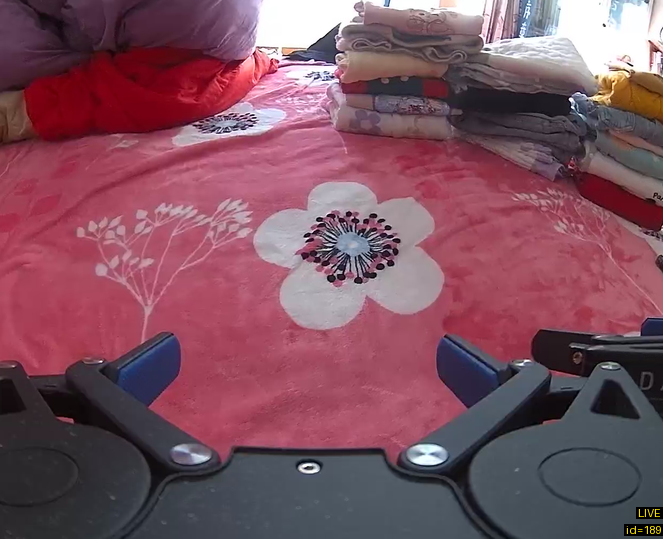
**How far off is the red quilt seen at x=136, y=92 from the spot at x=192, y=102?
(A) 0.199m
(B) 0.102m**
(B) 0.102m

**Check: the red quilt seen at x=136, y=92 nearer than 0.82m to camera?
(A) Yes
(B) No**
(A) Yes

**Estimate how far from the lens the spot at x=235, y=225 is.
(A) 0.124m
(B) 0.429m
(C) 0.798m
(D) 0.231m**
(B) 0.429m

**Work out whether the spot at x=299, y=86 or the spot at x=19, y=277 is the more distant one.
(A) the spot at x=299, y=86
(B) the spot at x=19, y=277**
(A) the spot at x=299, y=86

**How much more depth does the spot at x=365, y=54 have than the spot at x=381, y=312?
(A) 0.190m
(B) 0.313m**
(A) 0.190m

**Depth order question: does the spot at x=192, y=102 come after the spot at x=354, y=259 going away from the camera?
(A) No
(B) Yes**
(B) Yes

